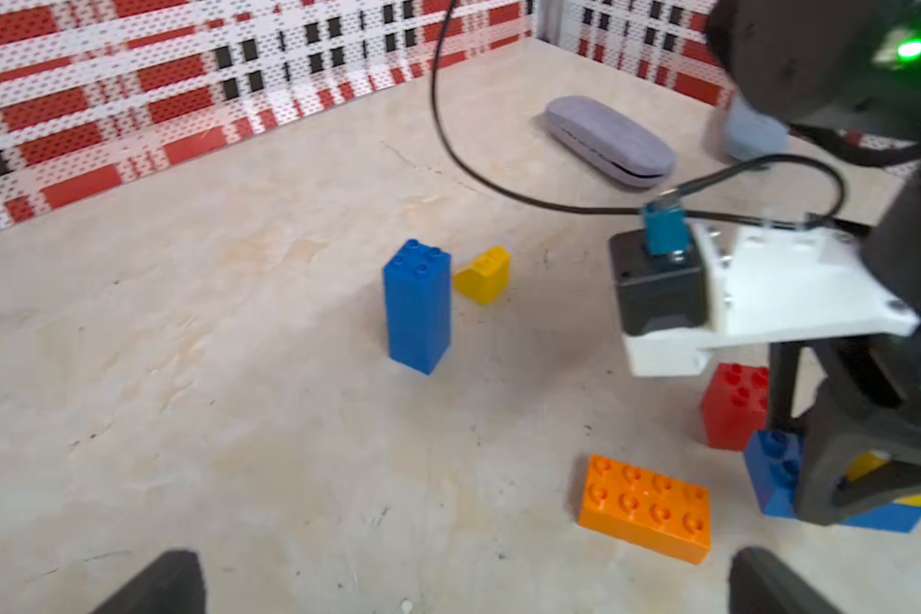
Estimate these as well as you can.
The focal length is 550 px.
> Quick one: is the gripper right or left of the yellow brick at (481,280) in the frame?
Left
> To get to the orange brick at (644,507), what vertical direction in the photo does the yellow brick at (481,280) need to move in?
Down
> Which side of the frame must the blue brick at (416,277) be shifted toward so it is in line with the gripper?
Right
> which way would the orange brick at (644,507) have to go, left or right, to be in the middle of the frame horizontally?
Left
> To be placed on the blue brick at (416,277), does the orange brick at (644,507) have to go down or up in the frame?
Up
